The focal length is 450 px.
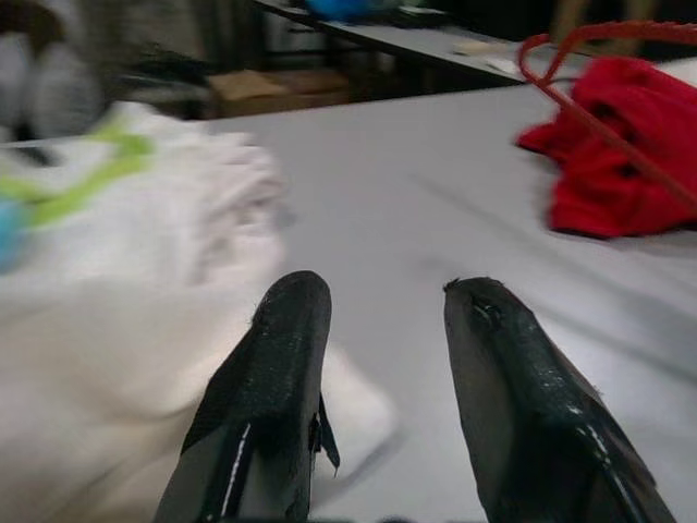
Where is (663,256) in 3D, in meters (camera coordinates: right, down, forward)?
(0.228, -0.004, 0.320)

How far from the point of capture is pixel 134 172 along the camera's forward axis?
28.9cm

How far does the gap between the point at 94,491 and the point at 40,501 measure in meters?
0.02

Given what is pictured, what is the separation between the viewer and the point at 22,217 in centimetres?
19.2

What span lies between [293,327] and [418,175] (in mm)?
364

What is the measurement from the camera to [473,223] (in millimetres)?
347

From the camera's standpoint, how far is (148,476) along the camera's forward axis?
158mm

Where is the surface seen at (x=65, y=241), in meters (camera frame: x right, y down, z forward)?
(-0.132, -0.009, 0.205)

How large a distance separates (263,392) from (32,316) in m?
0.11

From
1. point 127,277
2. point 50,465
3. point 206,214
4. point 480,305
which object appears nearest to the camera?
point 480,305

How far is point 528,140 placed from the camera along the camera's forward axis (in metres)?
0.49

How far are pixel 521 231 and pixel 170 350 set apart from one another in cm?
26.7

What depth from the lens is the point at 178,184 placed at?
0.29m

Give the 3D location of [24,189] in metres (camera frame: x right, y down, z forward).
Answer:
(-0.165, -0.037, 0.222)

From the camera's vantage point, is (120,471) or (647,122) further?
(647,122)

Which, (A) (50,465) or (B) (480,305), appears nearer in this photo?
(B) (480,305)

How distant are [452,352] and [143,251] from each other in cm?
18.2

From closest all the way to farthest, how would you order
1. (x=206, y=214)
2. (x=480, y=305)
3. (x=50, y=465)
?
(x=480, y=305), (x=50, y=465), (x=206, y=214)

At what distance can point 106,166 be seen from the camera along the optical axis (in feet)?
1.00

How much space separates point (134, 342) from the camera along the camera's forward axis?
16.5 centimetres

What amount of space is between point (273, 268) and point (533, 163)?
31.6 cm

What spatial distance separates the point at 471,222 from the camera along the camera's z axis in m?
0.35

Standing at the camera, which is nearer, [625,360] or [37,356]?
[37,356]
